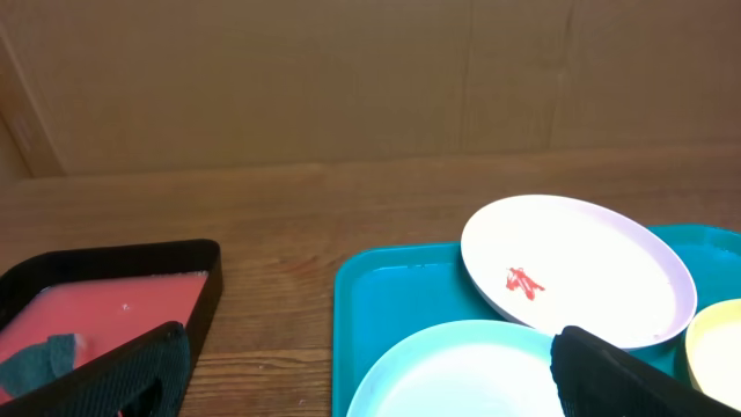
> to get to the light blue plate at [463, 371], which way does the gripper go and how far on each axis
Shift 0.066m to the right, 0.149m down and 0.119m forward.
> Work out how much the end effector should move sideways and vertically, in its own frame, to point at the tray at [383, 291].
The alignment correction needed for the tray at [383, 291] in the tool frame is 0.011m to the right and 0.147m down.
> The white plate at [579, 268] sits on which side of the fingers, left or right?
Right, that's it.
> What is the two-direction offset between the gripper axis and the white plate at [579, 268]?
Aligning the claw with the white plate at [579, 268] in the gripper's own frame takes 0.193m to the right and 0.130m down.
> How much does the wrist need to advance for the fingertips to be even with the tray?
0.206m forward.
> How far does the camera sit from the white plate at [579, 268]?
Estimated at 0.348m.
